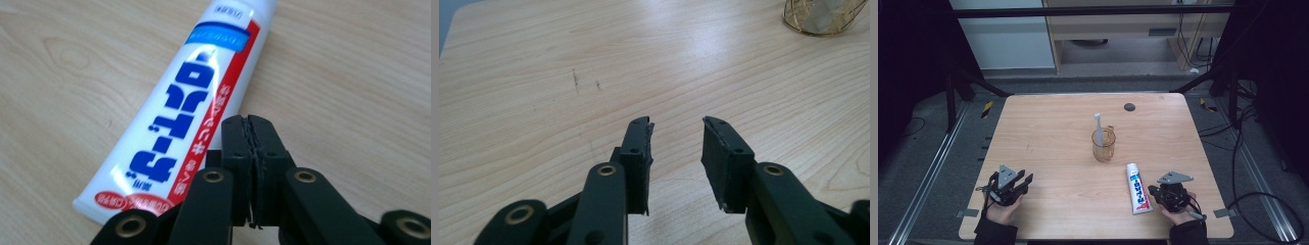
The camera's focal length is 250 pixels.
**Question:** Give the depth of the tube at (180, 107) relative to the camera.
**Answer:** 0.119m

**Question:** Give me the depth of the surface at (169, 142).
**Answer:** 0.115m

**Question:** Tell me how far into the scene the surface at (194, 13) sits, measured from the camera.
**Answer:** 0.184m

